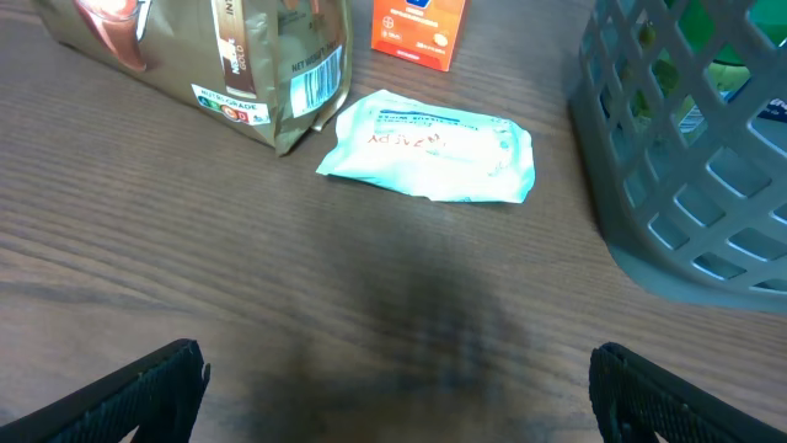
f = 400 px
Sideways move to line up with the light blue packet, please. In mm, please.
right 28
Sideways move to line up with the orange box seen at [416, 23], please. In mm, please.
right 15
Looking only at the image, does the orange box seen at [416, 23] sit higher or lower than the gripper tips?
higher
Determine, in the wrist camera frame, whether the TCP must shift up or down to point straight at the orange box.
up
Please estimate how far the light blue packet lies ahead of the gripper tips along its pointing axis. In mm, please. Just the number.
157
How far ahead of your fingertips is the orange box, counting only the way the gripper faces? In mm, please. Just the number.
266
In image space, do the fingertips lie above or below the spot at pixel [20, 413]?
above
